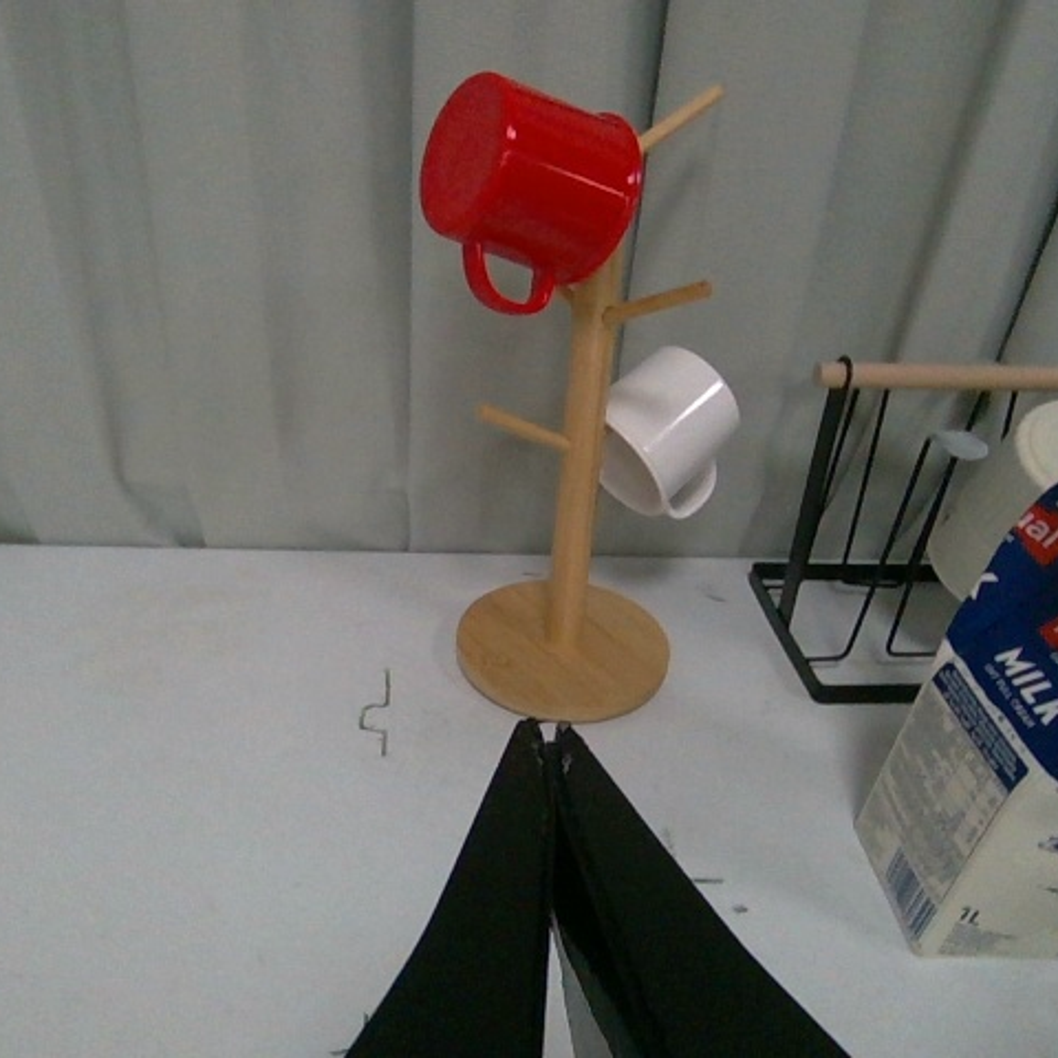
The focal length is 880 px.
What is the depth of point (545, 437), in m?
0.433
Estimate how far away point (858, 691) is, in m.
0.498
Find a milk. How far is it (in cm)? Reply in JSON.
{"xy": [1032, 726], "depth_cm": 31.1}
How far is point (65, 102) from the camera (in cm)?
43.7
